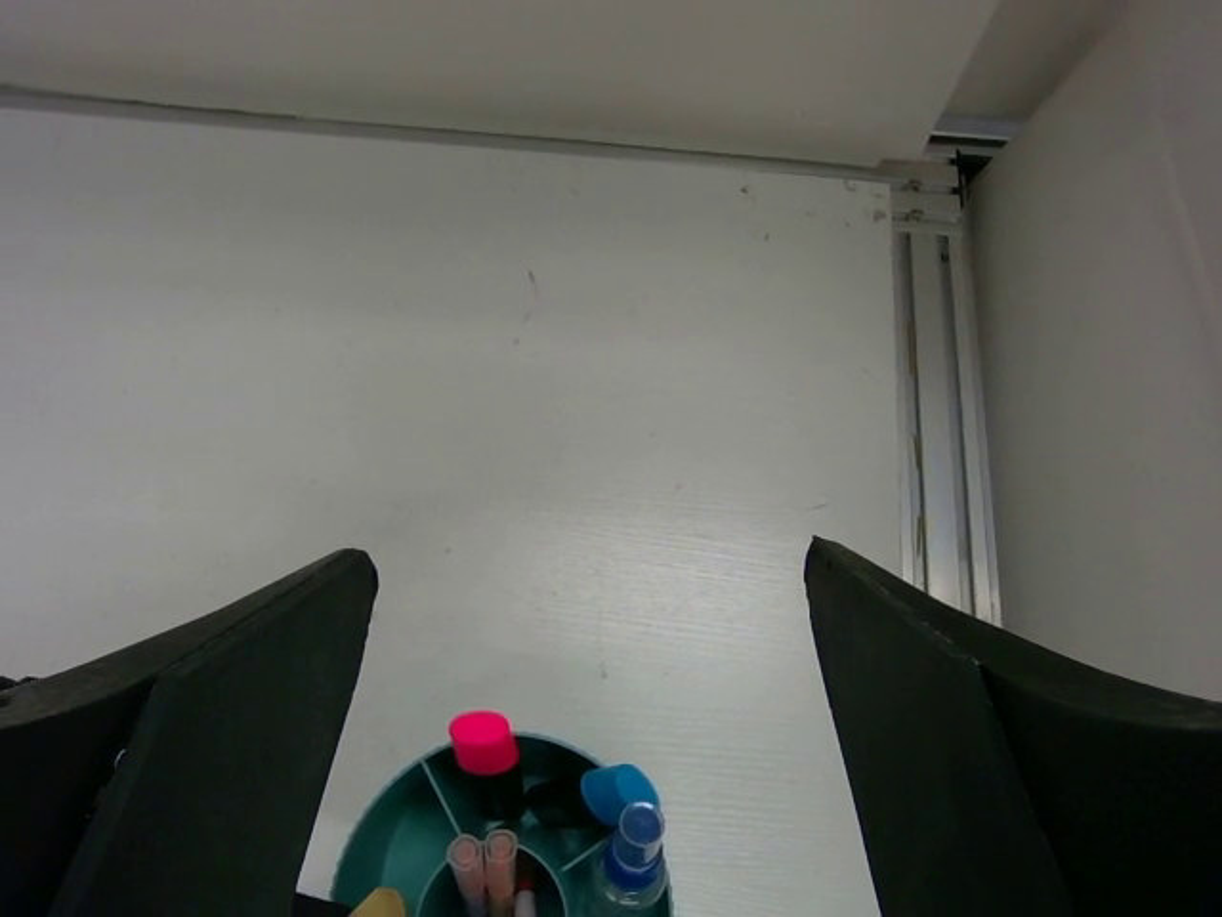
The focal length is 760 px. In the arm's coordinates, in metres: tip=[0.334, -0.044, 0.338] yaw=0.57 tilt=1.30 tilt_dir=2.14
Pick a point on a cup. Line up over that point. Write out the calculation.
Cup: pixel (382, 841)
Going straight down, the gripper lands at: (606, 723)
Offset right in the image ≈ -0.107 m
Offset up in the image ≈ -0.060 m
Image right, in the arm's axes = (cos(yaw), sin(yaw)) = (cos(0.57), sin(0.57)) = (0.842, 0.540)
Image up, in the arm's axes = (-sin(yaw), cos(yaw)) = (-0.540, 0.842)
Move = offset right × image right + offset up × image up = -0.107 × (0.842, 0.540) + (-0.060) × (-0.540, 0.842) = (-0.058, -0.108) m
New position = tip + move = (0.334, -0.044) + (-0.058, -0.108) = (0.276, -0.152) m
Distance to move = √((-0.058)² + (-0.108)²) = 0.123 m
Lined up before moving (within 0.02 m)? 0.123 ≥ 0.02, so no
